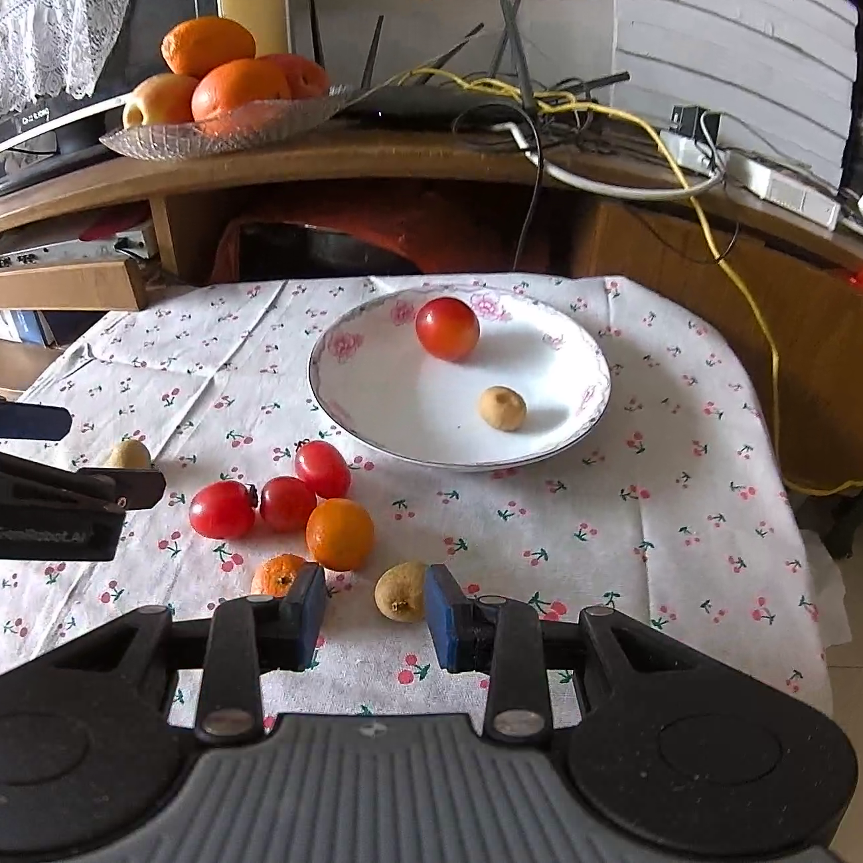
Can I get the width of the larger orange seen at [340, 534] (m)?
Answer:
Something like 0.032 m.
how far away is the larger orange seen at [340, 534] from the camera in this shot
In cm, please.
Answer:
21.9 cm from the camera.
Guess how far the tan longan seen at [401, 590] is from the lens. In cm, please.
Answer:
20.2 cm or so.
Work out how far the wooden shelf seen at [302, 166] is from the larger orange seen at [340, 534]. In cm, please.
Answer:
The distance is about 30.1 cm.
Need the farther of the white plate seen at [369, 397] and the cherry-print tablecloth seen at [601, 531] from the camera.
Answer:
The more distant is the white plate.
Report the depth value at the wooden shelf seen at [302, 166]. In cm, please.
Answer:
It's 34.5 cm away.
